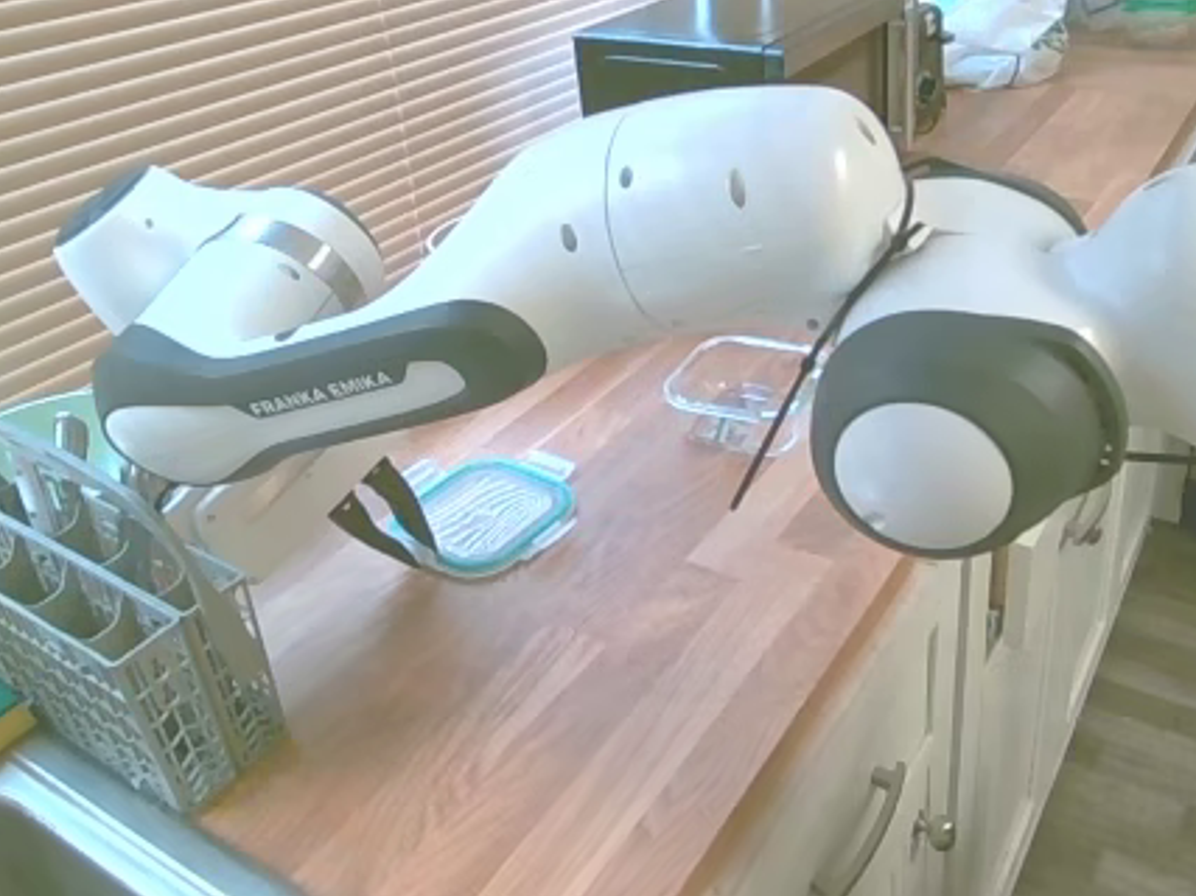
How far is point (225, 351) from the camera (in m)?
0.54
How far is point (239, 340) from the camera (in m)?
0.55
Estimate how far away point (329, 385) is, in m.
0.51
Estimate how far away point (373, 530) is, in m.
0.80
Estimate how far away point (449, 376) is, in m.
0.50
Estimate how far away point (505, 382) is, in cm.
49.9
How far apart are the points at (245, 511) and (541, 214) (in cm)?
37.4
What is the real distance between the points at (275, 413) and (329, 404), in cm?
3.0
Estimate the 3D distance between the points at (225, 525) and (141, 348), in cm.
21.0
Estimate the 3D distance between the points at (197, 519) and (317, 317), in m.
0.20
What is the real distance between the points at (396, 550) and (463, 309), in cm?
39.9
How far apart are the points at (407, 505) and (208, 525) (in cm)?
15.0
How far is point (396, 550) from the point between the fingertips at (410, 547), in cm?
2.3
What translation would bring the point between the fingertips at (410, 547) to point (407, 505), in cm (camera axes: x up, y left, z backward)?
3.6, -0.4, 2.3
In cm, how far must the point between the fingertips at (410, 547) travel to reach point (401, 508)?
4.4
